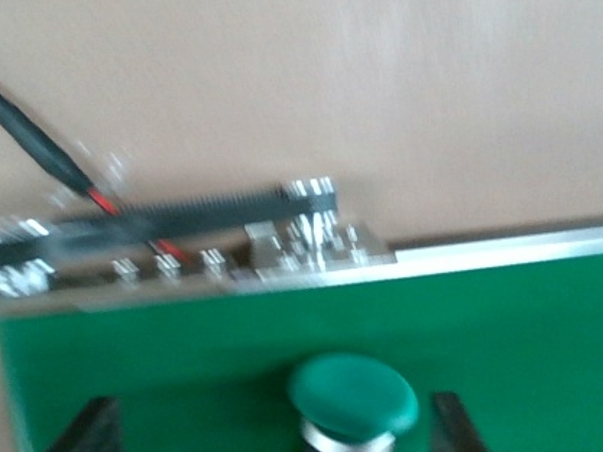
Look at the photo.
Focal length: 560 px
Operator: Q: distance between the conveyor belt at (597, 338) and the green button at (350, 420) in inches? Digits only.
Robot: 3.8
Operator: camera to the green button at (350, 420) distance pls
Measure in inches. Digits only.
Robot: 6.9
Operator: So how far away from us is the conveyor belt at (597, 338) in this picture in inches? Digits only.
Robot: 7.8
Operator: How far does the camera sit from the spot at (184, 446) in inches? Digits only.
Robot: 7.6
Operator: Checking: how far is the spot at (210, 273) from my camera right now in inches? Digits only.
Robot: 7.4
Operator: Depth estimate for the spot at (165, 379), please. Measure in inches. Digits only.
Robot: 7.4
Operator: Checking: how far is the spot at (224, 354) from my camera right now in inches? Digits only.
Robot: 7.4
